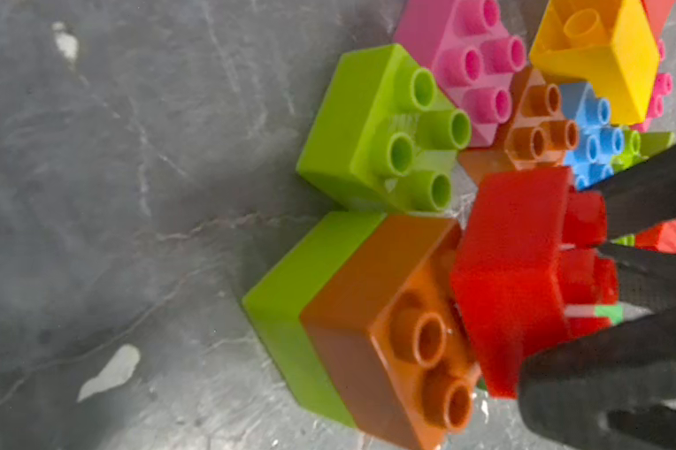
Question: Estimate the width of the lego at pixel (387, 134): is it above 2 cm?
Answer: yes

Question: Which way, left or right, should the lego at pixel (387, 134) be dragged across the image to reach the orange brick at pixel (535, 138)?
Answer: right

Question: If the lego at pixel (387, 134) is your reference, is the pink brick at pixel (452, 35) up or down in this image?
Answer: up

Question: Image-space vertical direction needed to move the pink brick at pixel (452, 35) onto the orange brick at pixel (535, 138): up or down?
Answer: down

